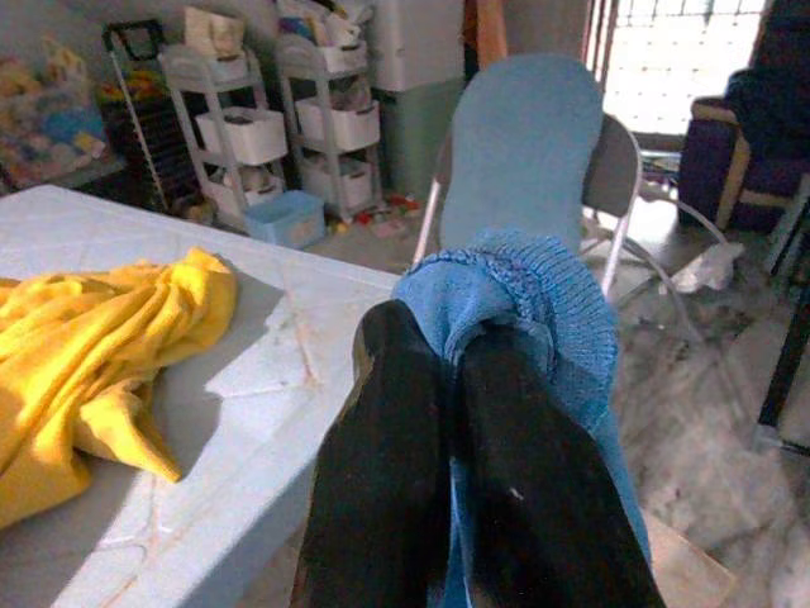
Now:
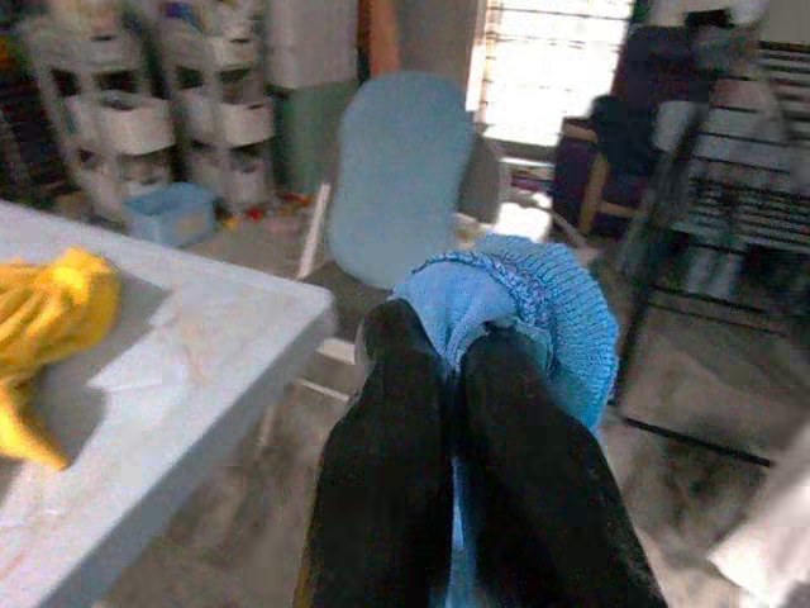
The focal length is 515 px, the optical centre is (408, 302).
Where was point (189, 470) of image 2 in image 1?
[304, 490]
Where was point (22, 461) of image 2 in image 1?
[139, 469]
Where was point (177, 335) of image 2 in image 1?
[292, 337]
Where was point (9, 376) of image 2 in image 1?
[127, 379]
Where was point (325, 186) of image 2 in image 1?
[436, 185]
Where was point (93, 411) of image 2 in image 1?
[208, 418]
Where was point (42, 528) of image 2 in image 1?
[154, 548]
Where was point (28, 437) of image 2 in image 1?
[142, 445]
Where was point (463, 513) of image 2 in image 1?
on the gripper
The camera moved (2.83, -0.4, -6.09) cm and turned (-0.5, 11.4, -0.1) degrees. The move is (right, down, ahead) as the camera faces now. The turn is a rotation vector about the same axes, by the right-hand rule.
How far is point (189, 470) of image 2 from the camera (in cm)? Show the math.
Match in image 1: (304, 490)
Lens distortion: small
With the camera's turn undone = (304, 490) rotated by (0.5, -11.4, 0.1) degrees = (192, 496)
Shift in y = 496 - 470 = 26 px
Pixels from centre = 496 - 302 = 194 px
Depth = (focal length × move down - pixels from centre × move ahead) / shift = (515 × (-0.4) - 194 × (-6.09)) / 26 = (-206 - (-1181.46)) / 26 = 975.46 / 26 = 37.5 cm
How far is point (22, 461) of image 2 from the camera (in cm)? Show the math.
Match in image 1: (139, 469)
Lens distortion: small
With the camera's turn undone = (139, 469) rotated by (0.5, -11.4, 0.1) degrees = (-8, 486)
Shift in x = -8 - 22 = -30 px
Pixels from centre = -8 - 408 = -416 px
Depth = (focal length × move right - pixels from centre × move ahead) / shift = (515 × 2.83 - (-416) × (-6.09)) / (-30) = (1457.45 - 2533.44) / (-30) = -1075.99 / (-30) = 35.9 cm
